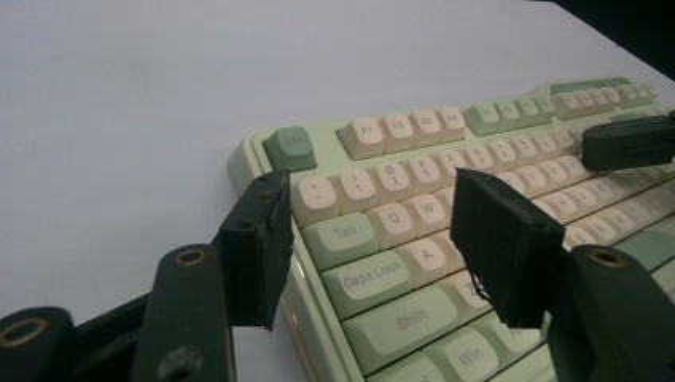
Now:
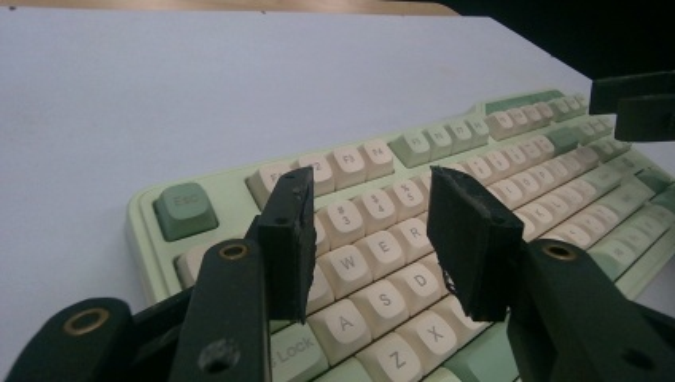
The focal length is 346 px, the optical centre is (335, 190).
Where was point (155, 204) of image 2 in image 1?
[264, 143]
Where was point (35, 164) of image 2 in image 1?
[152, 107]
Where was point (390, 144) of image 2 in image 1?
[463, 112]
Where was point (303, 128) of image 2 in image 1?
[373, 96]
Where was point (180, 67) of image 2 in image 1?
[262, 33]
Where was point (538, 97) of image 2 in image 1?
[605, 83]
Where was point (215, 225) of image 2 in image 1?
[314, 165]
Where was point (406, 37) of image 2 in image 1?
[469, 18]
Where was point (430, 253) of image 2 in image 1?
hidden
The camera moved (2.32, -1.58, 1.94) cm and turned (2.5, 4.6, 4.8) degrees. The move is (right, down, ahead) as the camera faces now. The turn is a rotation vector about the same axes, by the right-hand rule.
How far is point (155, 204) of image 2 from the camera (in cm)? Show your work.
Same point in image 1: (264, 143)
Lens distortion: small
Without the rotation = (264, 143) rotated by (-2.5, -4.6, -4.8) degrees = (232, 165)
Disparity in x = 232 − 155 = 77 px
Pixels from centre = 232 − 335 = -103 px
Depth = (focal length × move right − pixels from centre × move ahead) / disparity = (346 × 2.32 − (-103) × 1.94) / 77 = (802.72 − (-199.82)) / 77 = 1002.54 / 77 = 13.0 cm
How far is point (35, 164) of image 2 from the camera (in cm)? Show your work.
Same point in image 1: (152, 107)
Lens distortion: small
Without the rotation = (152, 107) rotated by (-2.5, -4.6, -4.8) degrees = (111, 137)
Disparity in x = 111 − 35 = 76 px
Pixels from centre = 111 − 335 = -224 px
Depth = (focal length × move right − pixels from centre × move ahead) / disparity = (346 × 2.32 − (-224) × 1.94) / 76 = (802.72 − (-434.56)) / 76 = 1237.28 / 76 = 16.3 cm
